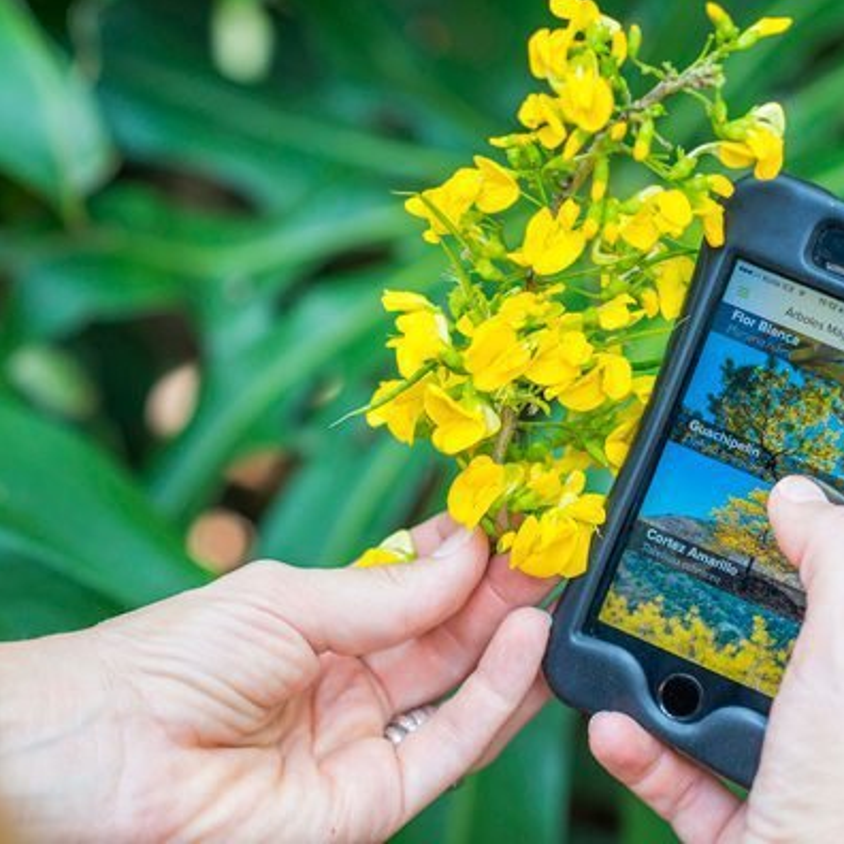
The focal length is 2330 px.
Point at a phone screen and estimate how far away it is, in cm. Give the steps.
Pixel: (736, 457)
Edge pixels: (672, 653), (842, 303)
Apparent size = √((842 - 672)² + (653 - 303)²) = 389 px
Physical size ≈ 8.7 cm
Distance from the camera = focal length × physical size / apparent size = 2330 × 8.7 / 389 = 52.1 cm
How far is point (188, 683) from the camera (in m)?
0.502
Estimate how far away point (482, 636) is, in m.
0.542
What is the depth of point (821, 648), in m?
0.479
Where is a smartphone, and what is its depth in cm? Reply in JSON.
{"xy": [751, 416], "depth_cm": 51.8}
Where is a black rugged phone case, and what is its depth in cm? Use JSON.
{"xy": [776, 246], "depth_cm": 51.5}
